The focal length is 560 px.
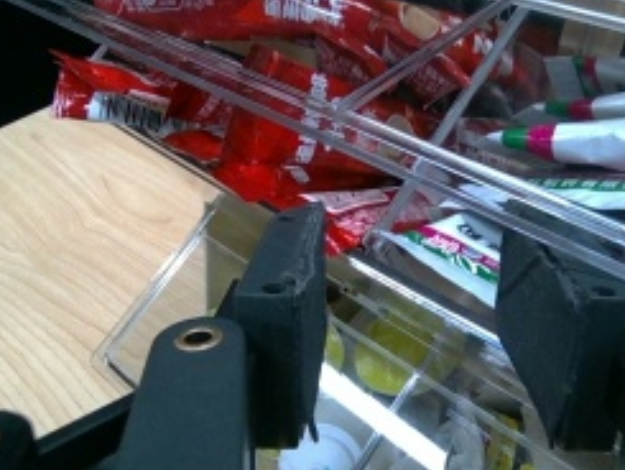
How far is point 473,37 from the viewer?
0.523ft

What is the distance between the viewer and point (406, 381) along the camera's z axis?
9.72 inches

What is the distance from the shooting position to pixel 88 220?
466 millimetres

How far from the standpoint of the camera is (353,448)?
22.0cm

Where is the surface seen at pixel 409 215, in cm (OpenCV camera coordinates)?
(2.5, -0.5, 14.3)

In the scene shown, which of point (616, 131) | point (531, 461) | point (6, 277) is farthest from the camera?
point (6, 277)

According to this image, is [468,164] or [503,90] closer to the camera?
[468,164]

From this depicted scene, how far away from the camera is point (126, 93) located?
6.35 inches

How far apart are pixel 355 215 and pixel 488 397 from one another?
0.438 feet

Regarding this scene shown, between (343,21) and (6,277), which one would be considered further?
(6,277)

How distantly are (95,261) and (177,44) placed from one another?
29.3cm

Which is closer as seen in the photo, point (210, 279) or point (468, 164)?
point (468, 164)

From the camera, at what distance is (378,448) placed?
0.22m

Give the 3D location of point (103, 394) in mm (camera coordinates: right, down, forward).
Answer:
(-124, 95, 346)

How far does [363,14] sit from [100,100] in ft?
0.27

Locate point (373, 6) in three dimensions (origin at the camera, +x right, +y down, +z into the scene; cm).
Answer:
(1.9, -7.0, 16.8)

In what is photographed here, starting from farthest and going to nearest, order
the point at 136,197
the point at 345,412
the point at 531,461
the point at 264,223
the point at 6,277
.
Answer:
the point at 136,197
the point at 6,277
the point at 264,223
the point at 345,412
the point at 531,461

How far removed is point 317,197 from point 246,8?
0.07 m

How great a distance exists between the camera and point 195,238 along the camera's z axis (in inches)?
10.84

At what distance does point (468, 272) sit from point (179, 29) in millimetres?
122

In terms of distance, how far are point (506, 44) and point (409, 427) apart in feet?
0.53

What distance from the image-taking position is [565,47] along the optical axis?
0.518 feet

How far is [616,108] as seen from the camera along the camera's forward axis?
0.14 meters
